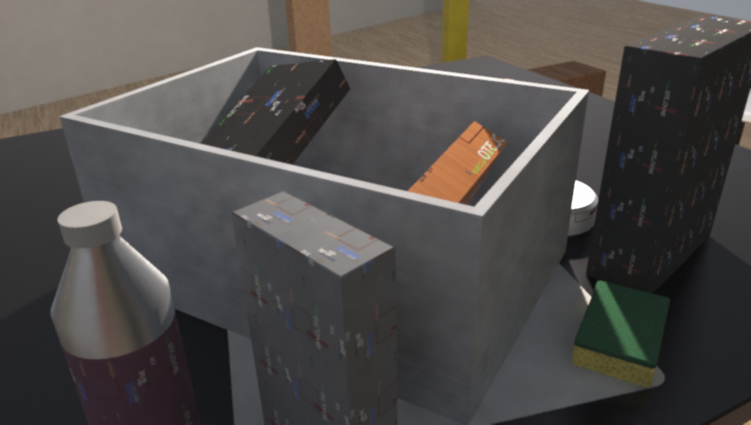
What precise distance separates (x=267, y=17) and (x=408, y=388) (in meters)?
4.079

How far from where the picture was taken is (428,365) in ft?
1.396

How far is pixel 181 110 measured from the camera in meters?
0.627

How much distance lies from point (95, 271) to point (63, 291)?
2.4cm

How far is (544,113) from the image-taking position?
1.864 feet

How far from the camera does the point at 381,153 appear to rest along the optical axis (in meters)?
0.682

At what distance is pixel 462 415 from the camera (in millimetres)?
430

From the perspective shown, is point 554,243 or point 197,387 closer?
point 197,387

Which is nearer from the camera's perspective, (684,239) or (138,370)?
(138,370)

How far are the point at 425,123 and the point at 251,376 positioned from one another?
30.9 centimetres

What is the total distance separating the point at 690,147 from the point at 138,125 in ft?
1.609

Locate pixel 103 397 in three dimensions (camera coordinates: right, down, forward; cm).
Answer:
(-15.8, 10.8, 35.6)

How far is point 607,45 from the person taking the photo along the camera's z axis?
415.1 centimetres

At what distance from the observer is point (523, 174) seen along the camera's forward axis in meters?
0.412

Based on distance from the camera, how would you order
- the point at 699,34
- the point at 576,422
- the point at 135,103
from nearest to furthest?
the point at 576,422 → the point at 699,34 → the point at 135,103

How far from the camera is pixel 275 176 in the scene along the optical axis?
1.380 feet

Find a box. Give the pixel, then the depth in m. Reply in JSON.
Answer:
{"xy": [669, 149], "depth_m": 0.491}

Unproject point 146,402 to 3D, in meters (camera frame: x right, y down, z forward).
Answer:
(-0.136, 0.113, 0.365)
